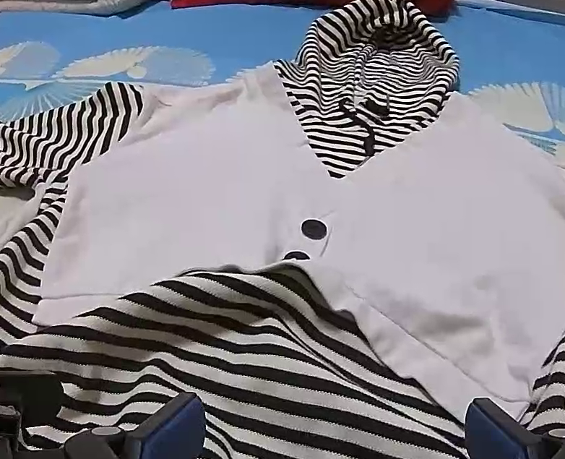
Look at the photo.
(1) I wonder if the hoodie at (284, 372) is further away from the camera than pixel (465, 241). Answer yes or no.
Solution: no
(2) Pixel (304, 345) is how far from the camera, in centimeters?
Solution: About 33.3 centimeters from the camera.
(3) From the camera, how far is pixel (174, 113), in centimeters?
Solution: The camera is 62.2 centimeters from pixel (174, 113).
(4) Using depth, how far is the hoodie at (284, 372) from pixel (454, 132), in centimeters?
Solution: Around 37.9 centimeters.
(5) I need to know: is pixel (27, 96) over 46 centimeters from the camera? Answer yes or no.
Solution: yes
